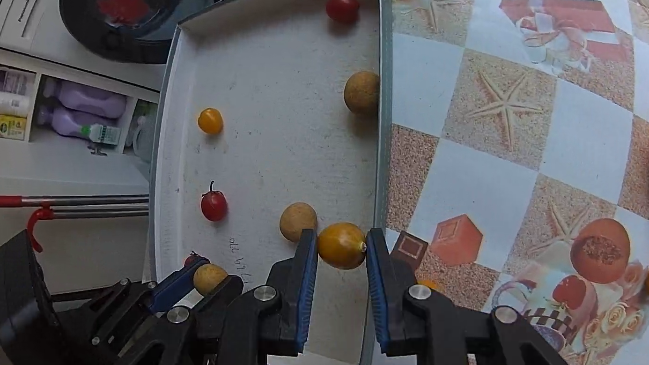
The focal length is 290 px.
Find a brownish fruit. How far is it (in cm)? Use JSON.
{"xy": [298, 217], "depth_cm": 17.5}
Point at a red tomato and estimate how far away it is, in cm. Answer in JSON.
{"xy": [342, 7], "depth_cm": 18.1}
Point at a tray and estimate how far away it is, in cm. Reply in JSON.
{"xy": [262, 56], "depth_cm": 22.4}
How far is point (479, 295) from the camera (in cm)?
15.0
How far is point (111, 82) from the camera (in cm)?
64.3
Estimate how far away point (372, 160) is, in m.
0.18
